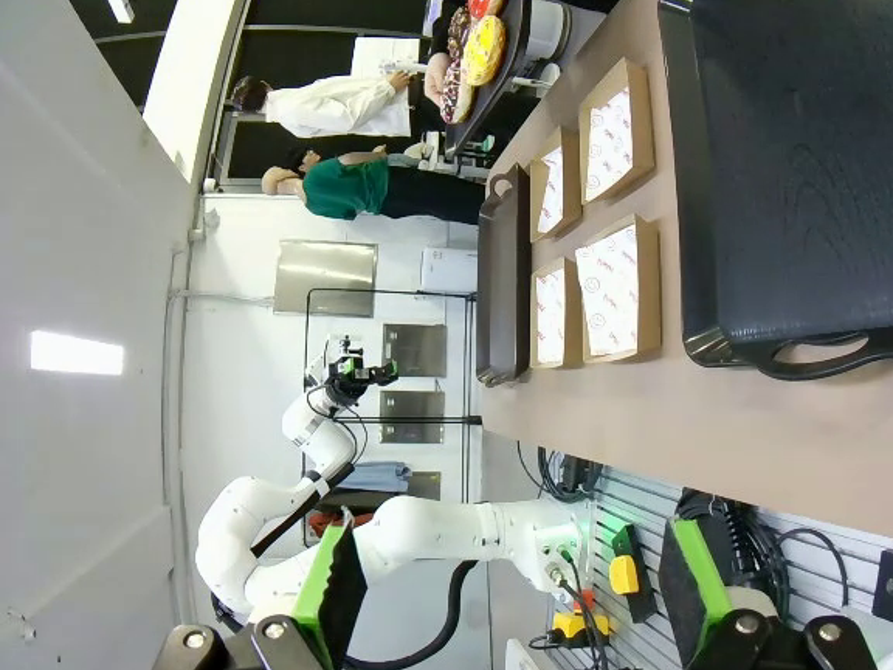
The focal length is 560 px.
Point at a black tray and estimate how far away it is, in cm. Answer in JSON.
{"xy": [501, 326], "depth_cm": 108.3}
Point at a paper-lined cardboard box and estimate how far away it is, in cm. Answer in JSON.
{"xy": [560, 194], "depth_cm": 79.7}
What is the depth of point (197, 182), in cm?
376.9
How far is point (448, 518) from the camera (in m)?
0.990
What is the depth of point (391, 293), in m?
4.364
